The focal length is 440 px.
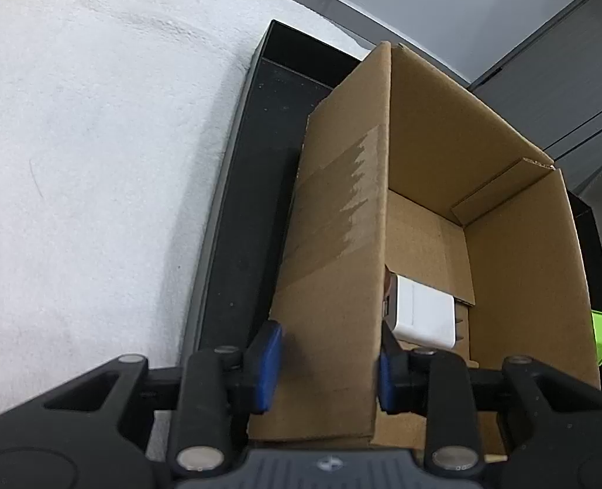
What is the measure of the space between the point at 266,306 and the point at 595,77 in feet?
4.215

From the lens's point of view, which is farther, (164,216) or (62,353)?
(164,216)

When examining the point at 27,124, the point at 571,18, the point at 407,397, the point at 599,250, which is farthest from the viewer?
the point at 571,18

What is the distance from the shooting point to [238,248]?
23.0cm

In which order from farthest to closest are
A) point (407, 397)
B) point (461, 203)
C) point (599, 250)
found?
1. point (599, 250)
2. point (461, 203)
3. point (407, 397)

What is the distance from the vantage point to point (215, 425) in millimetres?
70

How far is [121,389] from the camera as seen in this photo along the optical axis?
0.078m

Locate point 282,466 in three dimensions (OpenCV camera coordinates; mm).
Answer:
(-3, 32, 57)

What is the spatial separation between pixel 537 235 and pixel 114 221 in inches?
10.16

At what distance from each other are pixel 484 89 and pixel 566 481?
1641 millimetres

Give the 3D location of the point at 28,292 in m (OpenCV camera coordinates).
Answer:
(-0.120, 0.022, 0.164)

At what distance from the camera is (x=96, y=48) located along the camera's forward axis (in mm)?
233

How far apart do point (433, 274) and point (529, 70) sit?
1335 mm

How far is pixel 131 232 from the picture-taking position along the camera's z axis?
20.3cm

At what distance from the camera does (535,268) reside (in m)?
0.257

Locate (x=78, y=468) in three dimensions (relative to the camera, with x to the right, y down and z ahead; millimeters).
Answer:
(-34, 34, 53)

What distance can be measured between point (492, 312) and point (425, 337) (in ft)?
0.235

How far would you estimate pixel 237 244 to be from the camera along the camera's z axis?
0.756ft

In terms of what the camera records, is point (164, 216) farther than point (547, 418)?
Yes

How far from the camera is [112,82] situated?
230 mm

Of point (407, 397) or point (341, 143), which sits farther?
point (341, 143)

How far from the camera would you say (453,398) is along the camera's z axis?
7.8 cm

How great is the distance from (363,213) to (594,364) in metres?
0.164
